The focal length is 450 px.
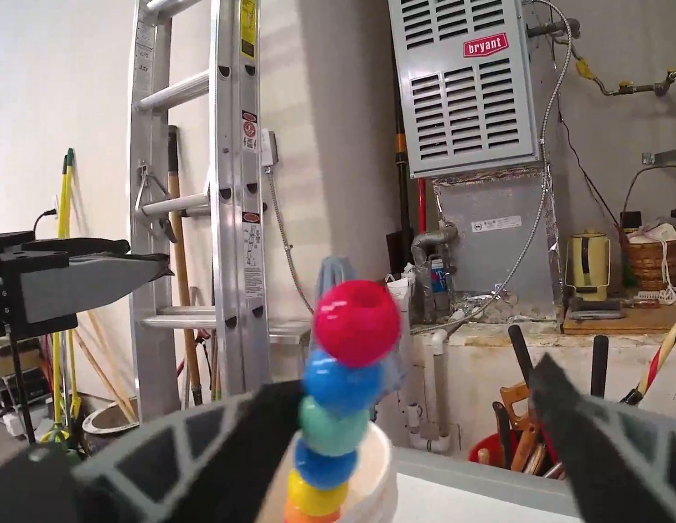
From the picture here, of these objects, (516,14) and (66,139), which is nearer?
(516,14)

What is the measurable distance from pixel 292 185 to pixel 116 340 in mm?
1269

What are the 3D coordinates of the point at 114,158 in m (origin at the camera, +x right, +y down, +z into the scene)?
(-0.922, -0.421, 1.871)

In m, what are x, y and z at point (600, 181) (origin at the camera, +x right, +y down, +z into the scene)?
(1.007, -0.321, 1.566)

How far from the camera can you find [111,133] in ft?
6.086

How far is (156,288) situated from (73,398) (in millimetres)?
1404

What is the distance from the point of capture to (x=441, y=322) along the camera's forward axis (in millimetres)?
1383

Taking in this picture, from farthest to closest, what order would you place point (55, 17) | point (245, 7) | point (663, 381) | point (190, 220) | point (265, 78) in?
point (55, 17) → point (190, 220) → point (265, 78) → point (245, 7) → point (663, 381)

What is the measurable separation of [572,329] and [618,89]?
1049 millimetres

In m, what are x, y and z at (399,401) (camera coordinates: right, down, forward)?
(0.177, 0.429, 1.332)

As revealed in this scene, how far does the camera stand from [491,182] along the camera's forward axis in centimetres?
125.0

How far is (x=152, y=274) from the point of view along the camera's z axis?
10.62 inches

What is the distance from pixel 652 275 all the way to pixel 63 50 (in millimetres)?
2545

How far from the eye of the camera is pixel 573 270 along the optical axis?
1227mm

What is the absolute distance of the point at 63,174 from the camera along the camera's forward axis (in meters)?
2.075

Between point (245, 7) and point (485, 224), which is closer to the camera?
point (245, 7)

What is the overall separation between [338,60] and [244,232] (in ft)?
2.406

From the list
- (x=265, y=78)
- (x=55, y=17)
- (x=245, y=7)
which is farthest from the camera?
(x=55, y=17)

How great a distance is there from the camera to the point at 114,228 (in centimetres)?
195.9

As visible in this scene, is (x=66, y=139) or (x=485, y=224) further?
(x=66, y=139)

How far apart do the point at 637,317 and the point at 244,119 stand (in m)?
1.129

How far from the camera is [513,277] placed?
1.273 m

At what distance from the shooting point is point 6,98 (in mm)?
2376
